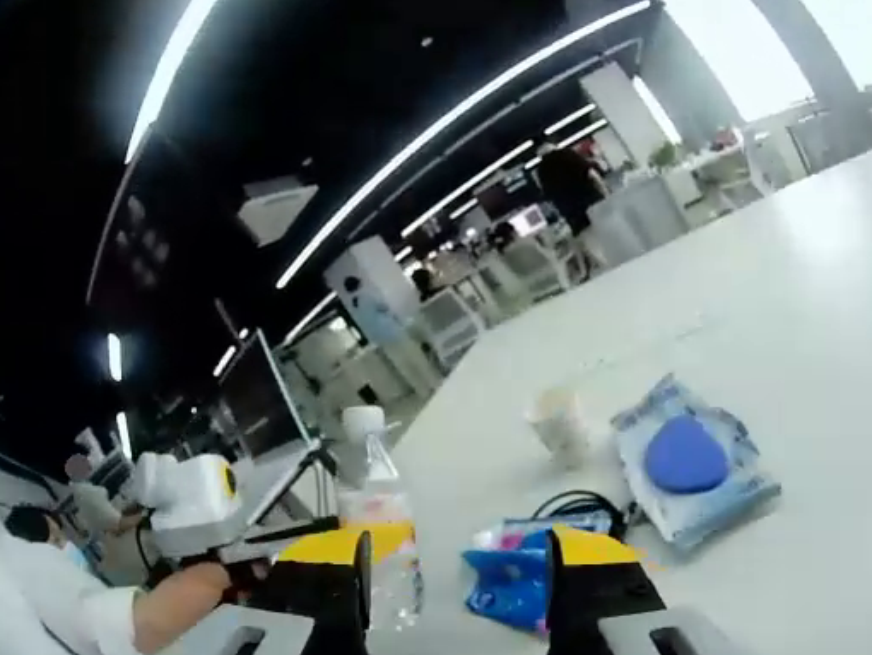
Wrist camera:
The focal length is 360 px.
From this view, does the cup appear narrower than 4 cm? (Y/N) N
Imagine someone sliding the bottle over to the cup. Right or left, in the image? Right
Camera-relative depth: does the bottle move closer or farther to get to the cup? Farther
